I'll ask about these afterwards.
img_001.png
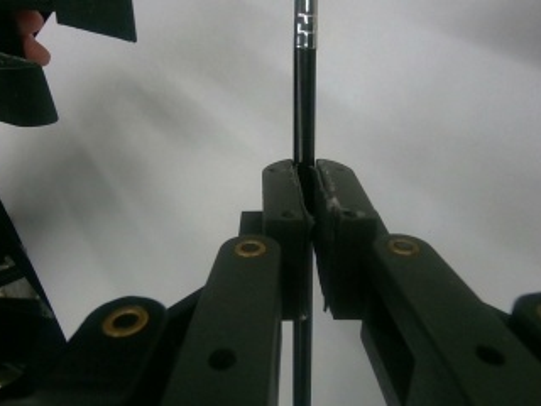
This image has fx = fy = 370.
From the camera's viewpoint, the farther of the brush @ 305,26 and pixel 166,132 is pixel 166,132.
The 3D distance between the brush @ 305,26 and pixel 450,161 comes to 10 centimetres.
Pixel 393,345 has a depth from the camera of 7 centimetres.
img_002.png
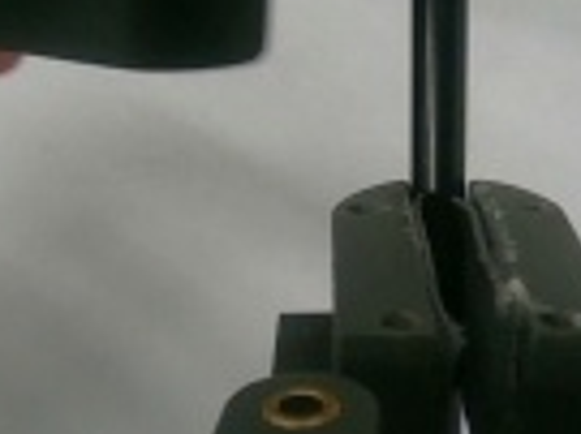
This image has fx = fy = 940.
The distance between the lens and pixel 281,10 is 26 centimetres.
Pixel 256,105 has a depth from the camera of 25 centimetres.
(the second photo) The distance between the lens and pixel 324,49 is 24 centimetres.
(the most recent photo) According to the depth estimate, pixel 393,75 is 23 centimetres from the camera.
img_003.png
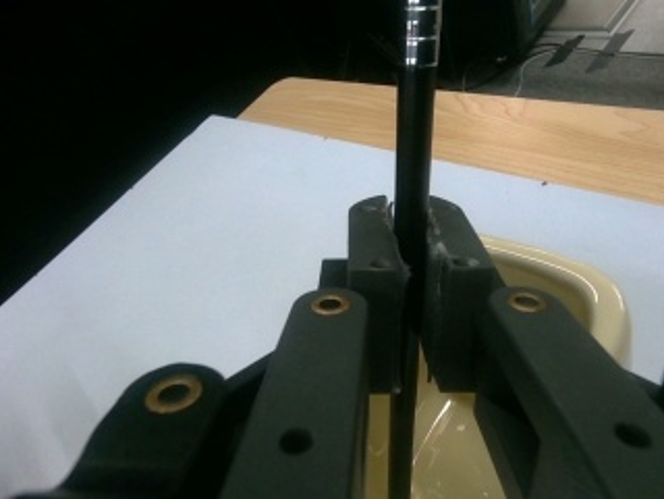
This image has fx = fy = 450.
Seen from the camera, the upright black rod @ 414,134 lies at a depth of 9 centimetres.
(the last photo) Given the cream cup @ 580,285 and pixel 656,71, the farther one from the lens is pixel 656,71.
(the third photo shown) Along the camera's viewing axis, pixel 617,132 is 29 centimetres out.
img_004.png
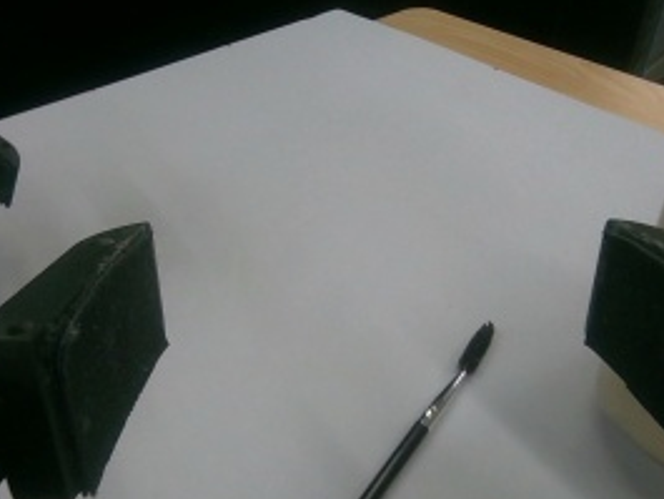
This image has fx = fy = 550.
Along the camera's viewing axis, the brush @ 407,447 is 19 centimetres out.
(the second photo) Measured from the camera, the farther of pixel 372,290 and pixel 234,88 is pixel 234,88.
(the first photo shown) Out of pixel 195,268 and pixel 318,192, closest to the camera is pixel 318,192.
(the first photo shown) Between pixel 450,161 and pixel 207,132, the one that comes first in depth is pixel 450,161.
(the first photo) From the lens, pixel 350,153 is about 18 centimetres away.
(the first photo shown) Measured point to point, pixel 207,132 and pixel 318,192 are 15 centimetres apart.
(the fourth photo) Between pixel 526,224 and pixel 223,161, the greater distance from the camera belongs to pixel 223,161.
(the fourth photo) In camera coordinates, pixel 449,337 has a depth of 23 centimetres.
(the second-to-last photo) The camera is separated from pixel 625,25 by 141 centimetres.
